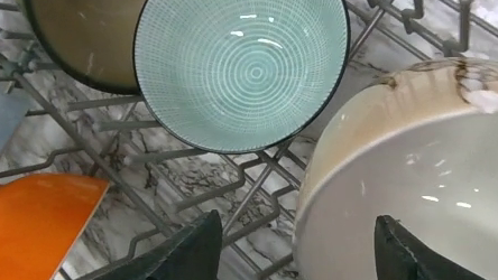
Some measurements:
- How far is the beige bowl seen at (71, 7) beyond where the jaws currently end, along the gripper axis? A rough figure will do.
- 4 inches from the fingertips.
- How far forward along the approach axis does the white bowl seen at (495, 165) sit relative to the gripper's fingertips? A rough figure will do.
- About 1 inch along the axis.
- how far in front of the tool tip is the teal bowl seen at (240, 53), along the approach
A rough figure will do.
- I'd say 5 inches.
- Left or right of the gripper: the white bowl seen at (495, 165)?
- Right, that's it.
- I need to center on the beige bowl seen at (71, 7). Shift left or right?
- Easy: left.
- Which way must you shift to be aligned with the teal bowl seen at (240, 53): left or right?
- Left, that's it.
